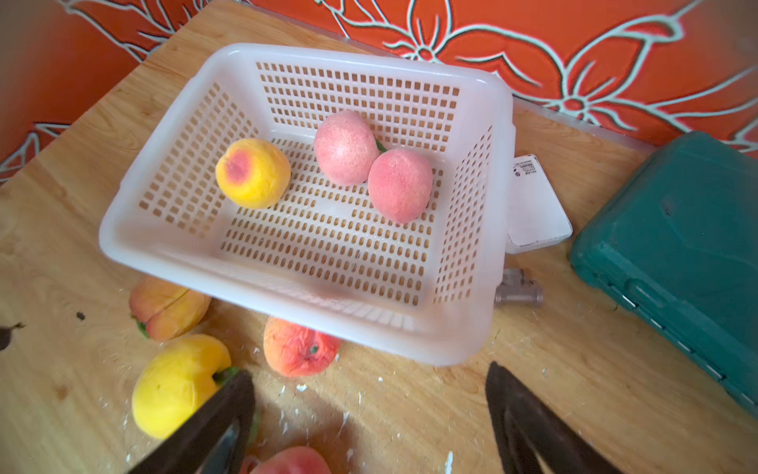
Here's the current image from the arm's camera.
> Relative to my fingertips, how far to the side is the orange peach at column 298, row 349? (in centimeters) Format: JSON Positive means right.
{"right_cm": -6}
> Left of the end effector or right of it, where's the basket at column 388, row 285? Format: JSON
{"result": "right"}
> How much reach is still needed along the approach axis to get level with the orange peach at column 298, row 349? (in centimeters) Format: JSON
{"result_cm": 10}
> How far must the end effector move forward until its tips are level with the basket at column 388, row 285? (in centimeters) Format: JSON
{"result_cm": 18}
